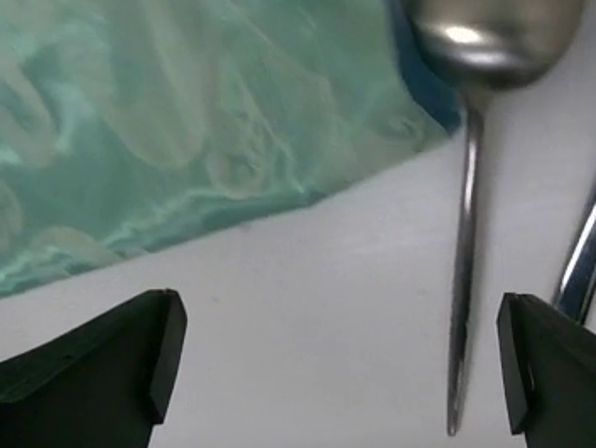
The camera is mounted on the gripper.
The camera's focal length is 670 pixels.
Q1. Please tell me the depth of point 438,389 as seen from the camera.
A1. 27.8 cm

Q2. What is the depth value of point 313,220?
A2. 25.7 cm

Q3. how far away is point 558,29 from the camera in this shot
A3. 18.1 cm

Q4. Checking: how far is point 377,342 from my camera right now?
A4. 27.7 cm

